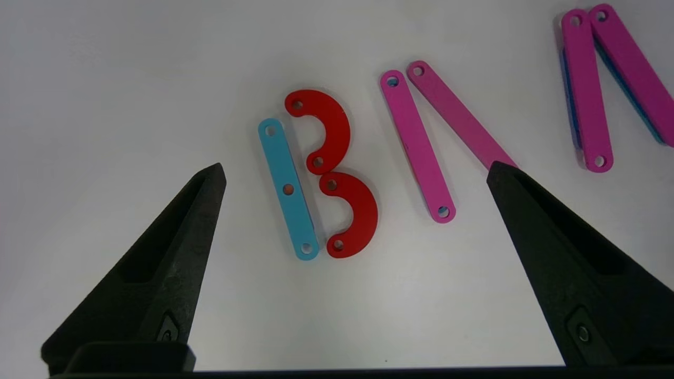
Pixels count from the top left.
The pink strip at pixel column 408, row 122 is how far from the camera?
A. 0.062 m B. 0.131 m C. 0.575 m D. 0.274 m
D
What depth does the camera see the blue strip at pixel column 270, row 129 at?
A. 0.162 m B. 0.494 m C. 0.862 m D. 0.283 m
D
Any idea how wide the pink strip at pixel column 408, row 122 is?
A. 0.169 m B. 0.042 m C. 0.084 m D. 0.021 m
D
What size is the pink strip at pixel column 408, row 122 along its longest edge?
A. 0.250 m B. 0.133 m C. 0.070 m
B
